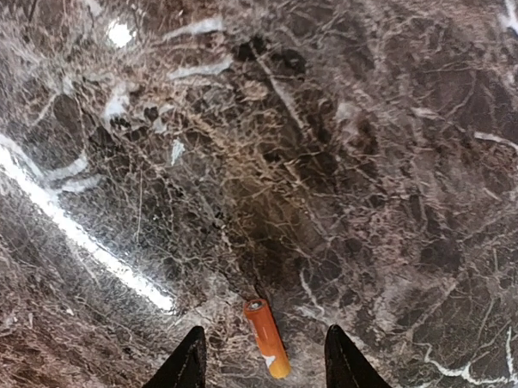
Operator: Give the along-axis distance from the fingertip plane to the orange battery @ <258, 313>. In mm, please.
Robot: Still 18 mm.
